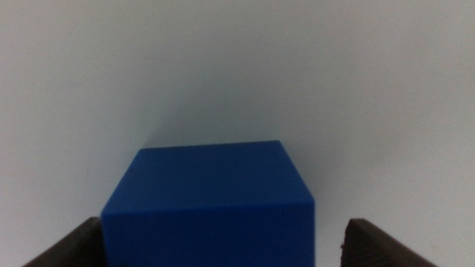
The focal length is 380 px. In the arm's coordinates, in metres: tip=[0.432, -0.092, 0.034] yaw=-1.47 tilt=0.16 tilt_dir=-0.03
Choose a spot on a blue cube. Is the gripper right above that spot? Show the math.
Blue cube: at (207, 215)
Where the gripper would land: (224, 248)
Gap right in the picture ~ -0.006 m
Gap up in the picture ~ 0.020 m
Picture right, in the arm's axes = (cos(yaw), sin(yaw)) = (cos(-1.47), sin(-1.47)) = (0.101, -0.995)
Picture up, in the arm's axes = (-sin(yaw), cos(yaw)) = (0.995, 0.101)
Move = gap right * picture right + gap up * picture up = -0.006 * (0.101, -0.995) + 0.020 * (0.995, 0.101) = (0.019, 0.008) m
Target = tip + move = (0.432, -0.092) + (0.019, 0.008) = (0.451, -0.084) m
Length of the move = sqrt(0.019**2 + 0.008**2) = 0.021 m
Lined up (within 0.02 m)? 0.021 >= 0.02, so no
